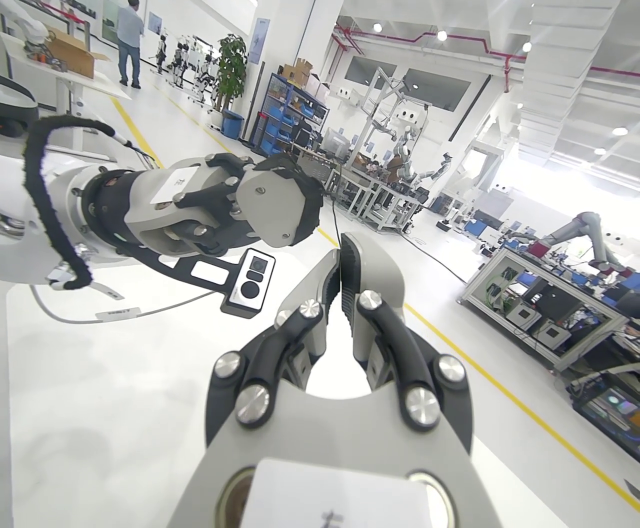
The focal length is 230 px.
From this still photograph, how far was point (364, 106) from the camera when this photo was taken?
444.2cm

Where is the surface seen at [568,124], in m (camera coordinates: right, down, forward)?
(4.840, -2.576, 4.692)

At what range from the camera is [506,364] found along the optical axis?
222.3 cm

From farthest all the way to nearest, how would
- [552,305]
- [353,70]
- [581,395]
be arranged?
1. [353,70]
2. [552,305]
3. [581,395]

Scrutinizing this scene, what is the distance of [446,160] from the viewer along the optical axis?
14.206 feet

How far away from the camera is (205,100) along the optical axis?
5.894m

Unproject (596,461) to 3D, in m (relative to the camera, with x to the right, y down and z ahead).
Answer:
(1.892, 1.579, 1.602)

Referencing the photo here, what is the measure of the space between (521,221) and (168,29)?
1000.5 centimetres

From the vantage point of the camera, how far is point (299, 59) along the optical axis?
4519 millimetres

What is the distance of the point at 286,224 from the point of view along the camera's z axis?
15.2 centimetres

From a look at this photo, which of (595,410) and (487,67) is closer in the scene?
(595,410)

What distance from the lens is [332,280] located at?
0.103 meters

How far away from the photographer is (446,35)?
477.5cm

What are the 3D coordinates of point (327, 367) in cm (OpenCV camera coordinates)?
(-2.6, 27.0, 49.7)

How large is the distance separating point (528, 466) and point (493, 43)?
6104mm

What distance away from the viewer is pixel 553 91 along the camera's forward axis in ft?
12.476

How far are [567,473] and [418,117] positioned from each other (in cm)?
462.9

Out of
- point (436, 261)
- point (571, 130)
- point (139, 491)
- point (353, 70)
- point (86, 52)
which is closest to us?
point (139, 491)

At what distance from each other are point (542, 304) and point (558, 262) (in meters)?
0.614

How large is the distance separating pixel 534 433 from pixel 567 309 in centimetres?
163.6

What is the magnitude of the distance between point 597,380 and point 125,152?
204.54 inches

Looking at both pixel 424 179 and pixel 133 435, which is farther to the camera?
pixel 424 179

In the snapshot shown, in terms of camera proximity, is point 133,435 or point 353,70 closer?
point 133,435
